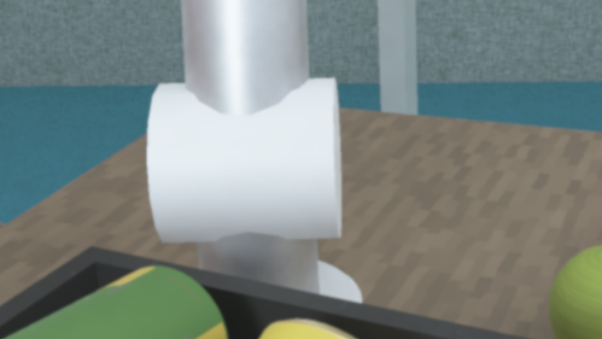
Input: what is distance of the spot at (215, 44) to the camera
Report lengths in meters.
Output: Approximately 0.604 meters.
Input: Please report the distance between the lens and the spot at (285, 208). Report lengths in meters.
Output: Approximately 0.606 meters.
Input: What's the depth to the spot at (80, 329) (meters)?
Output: Approximately 0.429 meters.
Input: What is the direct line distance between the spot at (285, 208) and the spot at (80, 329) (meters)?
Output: Approximately 0.198 meters.
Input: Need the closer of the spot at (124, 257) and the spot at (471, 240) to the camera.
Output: The spot at (124, 257).
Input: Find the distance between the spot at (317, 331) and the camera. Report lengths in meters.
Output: Approximately 0.422 meters.
